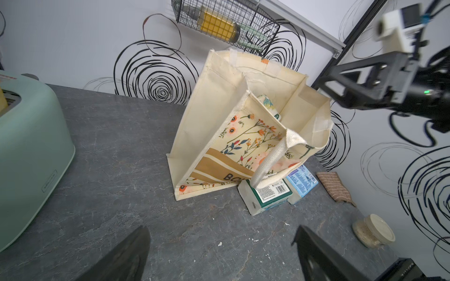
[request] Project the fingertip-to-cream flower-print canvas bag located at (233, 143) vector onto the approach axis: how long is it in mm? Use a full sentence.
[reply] The gripper's remaining advance to be level with the cream flower-print canvas bag is 218 millimetres.
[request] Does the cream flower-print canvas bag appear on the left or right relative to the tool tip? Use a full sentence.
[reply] From the hand's current position, the cream flower-print canvas bag is to the right.
